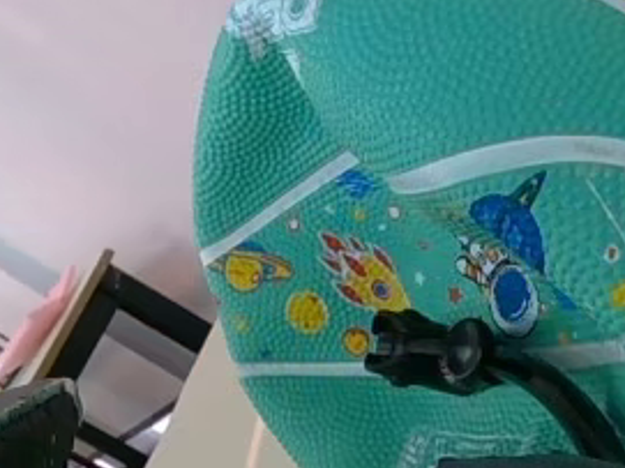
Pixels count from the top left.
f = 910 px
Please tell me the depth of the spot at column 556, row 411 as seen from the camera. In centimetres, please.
19.0 centimetres.
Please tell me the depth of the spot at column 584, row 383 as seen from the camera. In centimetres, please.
18.6 centimetres.
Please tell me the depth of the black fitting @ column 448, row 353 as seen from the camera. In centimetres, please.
21.4 centimetres.
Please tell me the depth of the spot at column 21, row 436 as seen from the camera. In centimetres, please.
8.1 centimetres.
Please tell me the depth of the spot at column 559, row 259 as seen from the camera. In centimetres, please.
17.2 centimetres.
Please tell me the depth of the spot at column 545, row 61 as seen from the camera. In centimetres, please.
18.1 centimetres.
